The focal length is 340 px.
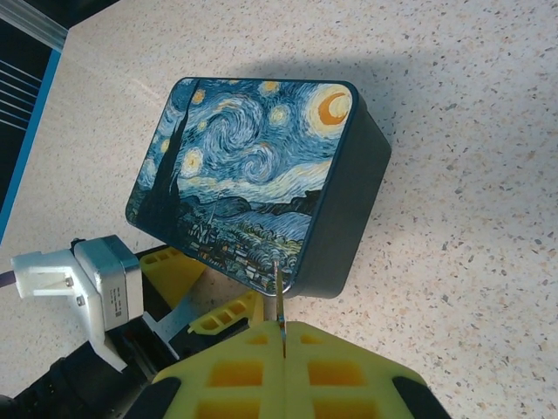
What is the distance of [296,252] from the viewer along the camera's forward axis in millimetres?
183

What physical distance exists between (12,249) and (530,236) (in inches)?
27.41

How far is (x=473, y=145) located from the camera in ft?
0.717

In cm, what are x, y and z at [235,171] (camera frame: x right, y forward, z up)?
(-2.9, 22.2, 2.7)

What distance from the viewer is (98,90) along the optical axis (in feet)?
1.757

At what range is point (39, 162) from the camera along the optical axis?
1.939 feet

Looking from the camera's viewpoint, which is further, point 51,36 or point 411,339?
point 51,36

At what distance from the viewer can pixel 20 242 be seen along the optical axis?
552 millimetres

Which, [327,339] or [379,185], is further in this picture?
[379,185]

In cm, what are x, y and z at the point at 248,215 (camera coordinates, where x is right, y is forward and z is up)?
(-1.9, 20.7, -0.1)

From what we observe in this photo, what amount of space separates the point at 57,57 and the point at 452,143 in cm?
81.5

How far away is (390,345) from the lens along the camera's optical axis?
216 mm

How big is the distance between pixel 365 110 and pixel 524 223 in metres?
0.112

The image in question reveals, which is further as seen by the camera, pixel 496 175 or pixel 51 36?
pixel 51 36

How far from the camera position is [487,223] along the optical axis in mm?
204

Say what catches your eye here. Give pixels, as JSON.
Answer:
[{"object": "key", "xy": [279, 292]}]

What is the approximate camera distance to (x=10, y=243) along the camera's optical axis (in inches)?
22.63

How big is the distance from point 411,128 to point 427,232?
0.252 feet
